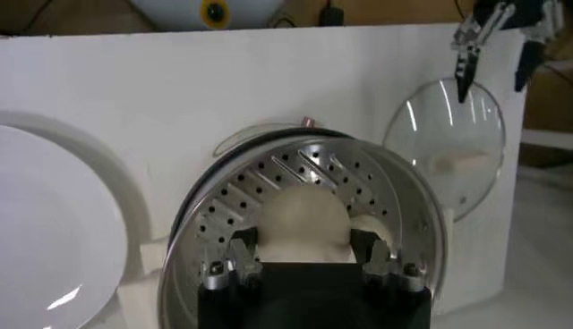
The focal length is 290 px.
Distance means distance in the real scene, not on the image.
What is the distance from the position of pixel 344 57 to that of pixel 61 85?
39.4 centimetres

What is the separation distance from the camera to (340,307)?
0.127 metres

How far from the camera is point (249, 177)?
0.313 metres

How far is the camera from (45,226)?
39.3cm

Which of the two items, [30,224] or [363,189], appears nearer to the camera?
[363,189]

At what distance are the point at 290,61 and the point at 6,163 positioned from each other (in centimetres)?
39.3

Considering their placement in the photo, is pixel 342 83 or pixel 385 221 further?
pixel 342 83

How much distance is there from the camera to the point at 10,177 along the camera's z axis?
369 mm

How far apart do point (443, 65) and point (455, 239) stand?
35.3cm

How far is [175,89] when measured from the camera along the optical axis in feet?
1.334

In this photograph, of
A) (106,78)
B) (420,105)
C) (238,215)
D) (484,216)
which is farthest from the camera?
(484,216)

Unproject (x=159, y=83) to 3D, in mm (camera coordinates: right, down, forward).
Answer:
(-178, -113, 400)

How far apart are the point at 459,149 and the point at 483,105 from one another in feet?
0.318

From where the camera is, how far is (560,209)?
1.061 m

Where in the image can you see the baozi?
(303, 222)

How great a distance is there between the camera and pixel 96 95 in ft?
1.253

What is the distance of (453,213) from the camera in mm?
588

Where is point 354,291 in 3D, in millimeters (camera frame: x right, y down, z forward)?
(31, 61, 142)
